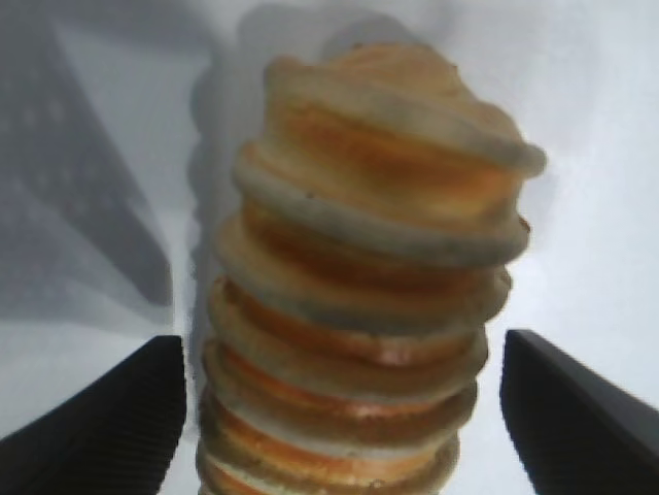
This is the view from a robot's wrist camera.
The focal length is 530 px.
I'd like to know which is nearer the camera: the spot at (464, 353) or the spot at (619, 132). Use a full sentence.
Measured from the camera, the closer of the spot at (464, 353) and the spot at (619, 132) is the spot at (464, 353).
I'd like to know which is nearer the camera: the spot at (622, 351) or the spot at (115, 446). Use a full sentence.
Measured from the camera, the closer of the spot at (622, 351) and the spot at (115, 446) is the spot at (115, 446).
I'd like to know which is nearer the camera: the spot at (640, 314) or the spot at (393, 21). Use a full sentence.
Measured from the camera, the closer of the spot at (640, 314) and the spot at (393, 21) is the spot at (393, 21).
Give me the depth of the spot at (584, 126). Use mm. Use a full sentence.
The camera's distance to the spot at (584, 126) comes out to 136 millimeters.
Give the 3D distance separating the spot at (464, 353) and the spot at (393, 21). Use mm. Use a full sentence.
The distance from the spot at (464, 353) to the spot at (393, 21) is 77 millimeters.
